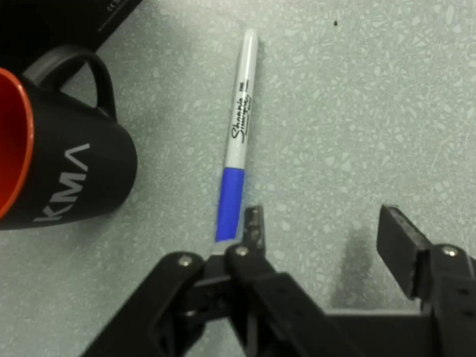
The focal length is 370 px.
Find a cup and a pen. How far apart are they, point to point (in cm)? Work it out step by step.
Cup: pixel (54, 150), depth ≈ 18.6 cm
Pen: pixel (238, 135), depth ≈ 22.1 cm
Offset across the image ≈ 9.3 cm
Depth offset = 22.1 - 18.6 = 3.5 cm
Total distance = sqrt(offset across the image^2 + depth offset^2) = sqrt(9.3^2 + 3.5^2) = 9.9 cm
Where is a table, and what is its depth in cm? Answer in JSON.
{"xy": [431, 125], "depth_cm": 18.3}
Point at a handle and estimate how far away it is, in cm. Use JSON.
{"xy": [71, 55], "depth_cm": 20.2}
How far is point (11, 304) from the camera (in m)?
0.299
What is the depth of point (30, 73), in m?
0.195
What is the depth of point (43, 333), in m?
0.280
